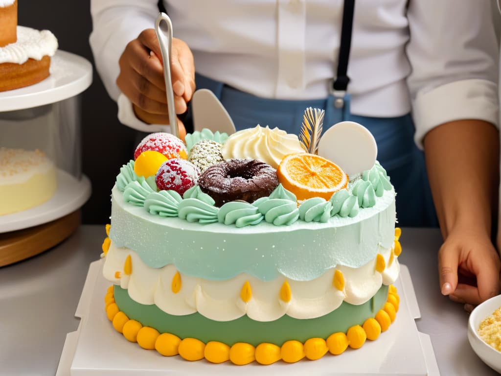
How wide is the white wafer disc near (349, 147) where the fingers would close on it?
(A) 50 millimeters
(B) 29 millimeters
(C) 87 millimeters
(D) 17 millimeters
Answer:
A
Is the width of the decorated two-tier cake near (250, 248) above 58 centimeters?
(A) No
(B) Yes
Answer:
A
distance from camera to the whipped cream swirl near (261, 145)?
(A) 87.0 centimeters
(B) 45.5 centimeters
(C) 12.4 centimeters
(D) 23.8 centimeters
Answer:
A
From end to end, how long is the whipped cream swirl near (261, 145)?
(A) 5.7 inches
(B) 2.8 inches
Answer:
B
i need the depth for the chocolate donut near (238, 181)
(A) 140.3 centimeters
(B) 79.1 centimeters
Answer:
B
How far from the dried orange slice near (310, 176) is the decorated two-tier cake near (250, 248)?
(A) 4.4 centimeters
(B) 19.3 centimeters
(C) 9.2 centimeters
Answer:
C
